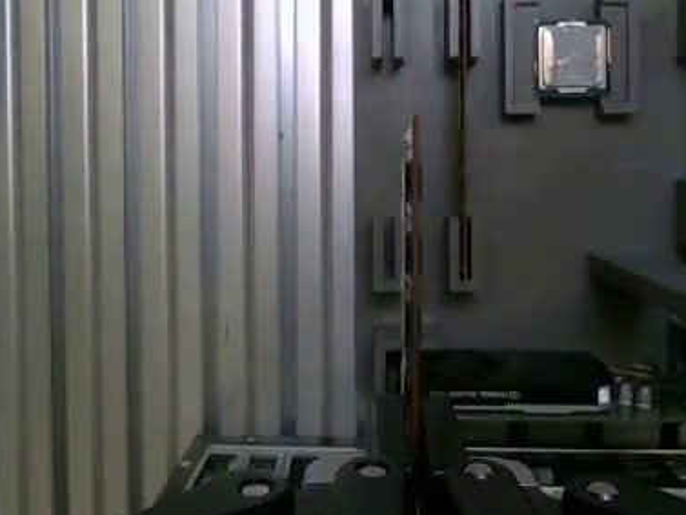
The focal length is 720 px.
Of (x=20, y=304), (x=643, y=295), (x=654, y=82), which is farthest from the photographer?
(x=20, y=304)

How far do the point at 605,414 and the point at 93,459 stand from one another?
0.838 ft

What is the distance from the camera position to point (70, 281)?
0.371 meters

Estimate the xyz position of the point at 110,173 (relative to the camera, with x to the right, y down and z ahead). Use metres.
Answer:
(-0.118, -0.043, 0.364)

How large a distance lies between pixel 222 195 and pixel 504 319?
0.506 feet

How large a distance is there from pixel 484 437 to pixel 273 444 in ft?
0.351

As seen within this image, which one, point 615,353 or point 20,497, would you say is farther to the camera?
point 20,497

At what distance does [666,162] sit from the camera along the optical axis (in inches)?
13.70

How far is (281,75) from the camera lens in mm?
355

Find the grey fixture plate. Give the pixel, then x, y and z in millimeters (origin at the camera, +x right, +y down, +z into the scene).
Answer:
(557, 244), at (106, -7, 355)

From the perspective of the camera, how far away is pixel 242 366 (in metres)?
0.375

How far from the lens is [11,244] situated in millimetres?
370

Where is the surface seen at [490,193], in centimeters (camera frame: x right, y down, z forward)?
(7.3, -3.2, 35.2)

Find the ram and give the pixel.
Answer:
[412,279]

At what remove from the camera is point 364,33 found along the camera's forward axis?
347mm

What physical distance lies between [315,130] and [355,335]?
0.348 ft

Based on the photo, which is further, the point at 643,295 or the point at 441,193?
the point at 441,193

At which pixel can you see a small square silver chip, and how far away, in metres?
(574,57), 0.332 metres

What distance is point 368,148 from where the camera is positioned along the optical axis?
0.354m

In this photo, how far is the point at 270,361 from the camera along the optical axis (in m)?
0.374
